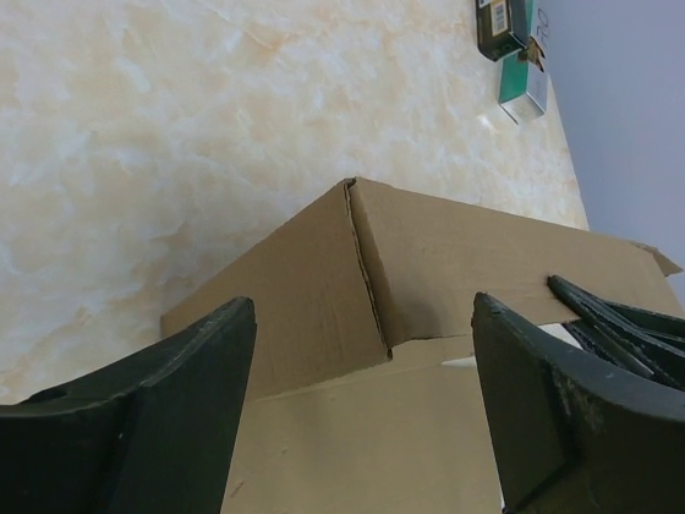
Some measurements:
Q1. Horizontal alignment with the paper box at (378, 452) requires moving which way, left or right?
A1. Right.

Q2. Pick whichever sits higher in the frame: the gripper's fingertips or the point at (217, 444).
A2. The gripper's fingertips.

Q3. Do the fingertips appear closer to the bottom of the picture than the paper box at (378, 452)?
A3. No.

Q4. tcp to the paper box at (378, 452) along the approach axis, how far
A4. 3.6 cm.

